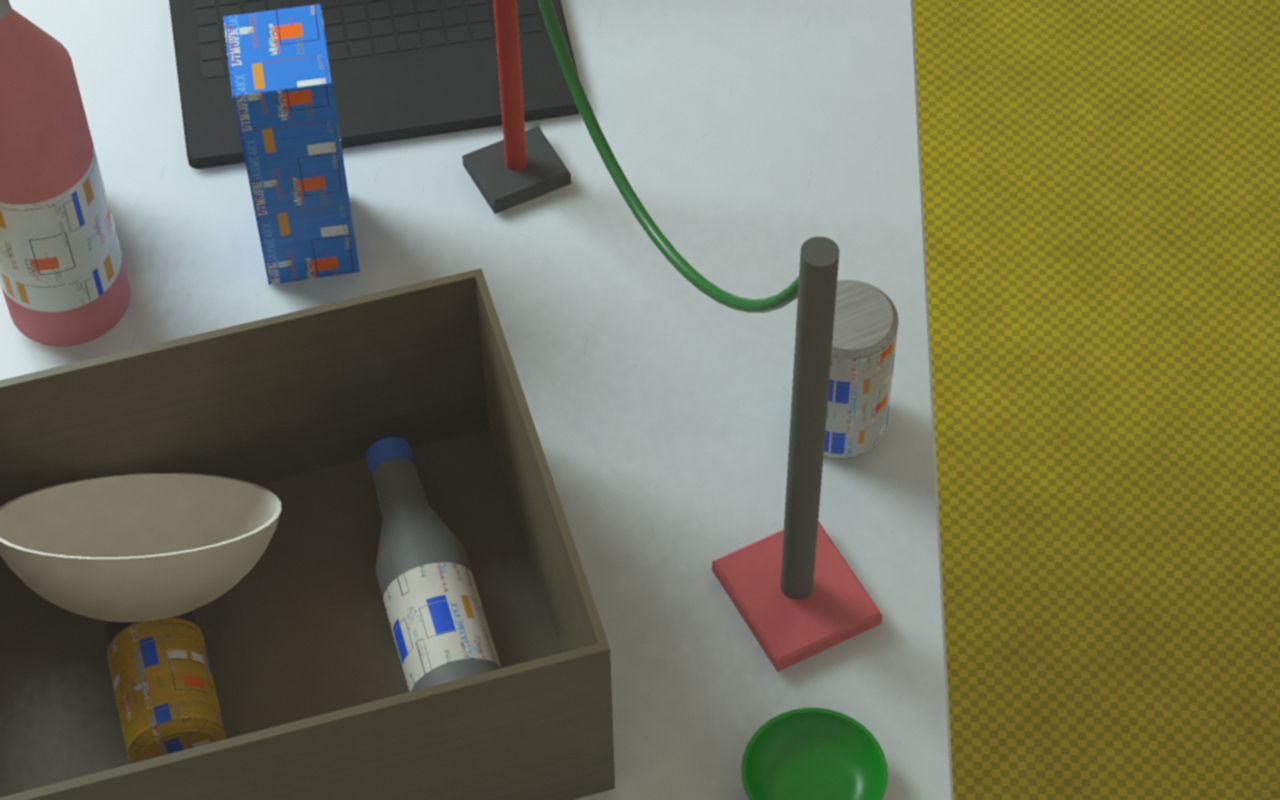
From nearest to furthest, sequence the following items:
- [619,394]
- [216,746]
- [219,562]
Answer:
[216,746]
[219,562]
[619,394]

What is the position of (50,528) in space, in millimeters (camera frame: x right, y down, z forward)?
(-383, 84, 1745)

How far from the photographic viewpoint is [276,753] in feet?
5.078

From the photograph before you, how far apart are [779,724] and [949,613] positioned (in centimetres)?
89.0

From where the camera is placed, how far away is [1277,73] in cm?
299.0

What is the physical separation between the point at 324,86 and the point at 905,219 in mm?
454

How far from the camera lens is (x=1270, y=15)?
304.4cm

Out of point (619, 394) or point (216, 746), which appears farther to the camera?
point (619, 394)

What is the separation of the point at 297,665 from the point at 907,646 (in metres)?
0.400

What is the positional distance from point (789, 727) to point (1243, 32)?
157.2 cm

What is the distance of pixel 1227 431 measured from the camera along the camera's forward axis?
2.698 metres

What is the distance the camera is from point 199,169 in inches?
79.36

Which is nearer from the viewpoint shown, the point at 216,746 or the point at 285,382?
the point at 216,746

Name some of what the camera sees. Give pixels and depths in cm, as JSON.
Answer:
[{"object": "box", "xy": [291, 142], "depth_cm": 183.3}, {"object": "bowl", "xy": [137, 530], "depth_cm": 177.2}]

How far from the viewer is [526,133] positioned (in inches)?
79.30

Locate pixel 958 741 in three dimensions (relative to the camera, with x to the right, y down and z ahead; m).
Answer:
(0.296, 0.317, 2.489)

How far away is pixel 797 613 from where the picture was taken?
1.759 meters

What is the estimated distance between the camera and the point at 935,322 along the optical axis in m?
2.784
